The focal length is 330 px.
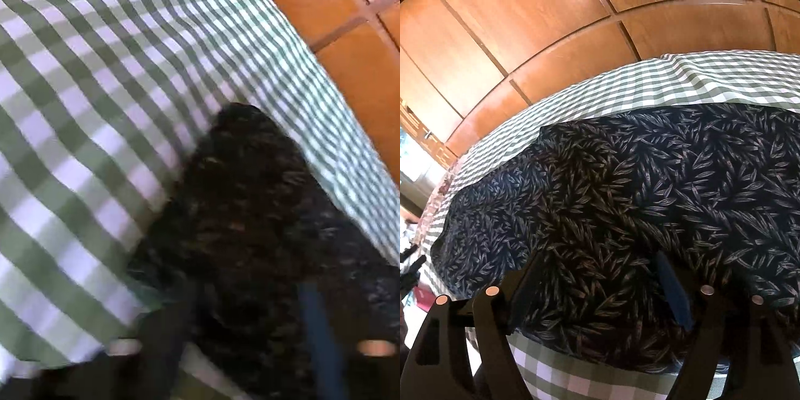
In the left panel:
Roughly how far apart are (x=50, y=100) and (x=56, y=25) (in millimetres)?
58

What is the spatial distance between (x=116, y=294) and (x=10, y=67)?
12.7 centimetres

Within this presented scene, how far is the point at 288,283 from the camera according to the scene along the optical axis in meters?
0.194

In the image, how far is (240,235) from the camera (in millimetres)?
191

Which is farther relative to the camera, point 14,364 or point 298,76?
point 298,76

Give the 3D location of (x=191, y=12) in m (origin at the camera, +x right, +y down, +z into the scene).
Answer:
(-0.014, -0.187, 0.297)

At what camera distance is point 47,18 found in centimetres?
16.8

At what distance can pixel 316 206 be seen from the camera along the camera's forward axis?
25.4cm

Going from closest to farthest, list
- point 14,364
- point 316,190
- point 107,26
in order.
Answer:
point 14,364
point 107,26
point 316,190

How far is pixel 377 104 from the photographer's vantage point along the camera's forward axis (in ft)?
1.819

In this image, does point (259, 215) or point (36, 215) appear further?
point (259, 215)

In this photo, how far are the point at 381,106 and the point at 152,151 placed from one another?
539 millimetres

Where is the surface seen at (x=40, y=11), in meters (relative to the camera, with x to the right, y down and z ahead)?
(-0.103, -0.115, 0.165)

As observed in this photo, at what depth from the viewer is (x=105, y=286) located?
0.483 feet

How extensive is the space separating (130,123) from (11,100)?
2.85 inches

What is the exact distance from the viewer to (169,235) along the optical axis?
16.8cm

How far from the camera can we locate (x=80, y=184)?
15.4 cm

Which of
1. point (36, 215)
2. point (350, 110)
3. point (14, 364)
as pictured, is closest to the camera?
point (14, 364)

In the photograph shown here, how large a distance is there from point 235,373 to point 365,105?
1.880 ft

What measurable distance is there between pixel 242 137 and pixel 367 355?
187 mm

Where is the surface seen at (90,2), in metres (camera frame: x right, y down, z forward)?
(-0.082, -0.139, 0.197)

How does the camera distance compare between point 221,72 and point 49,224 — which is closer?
point 49,224

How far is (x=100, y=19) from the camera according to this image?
0.199m
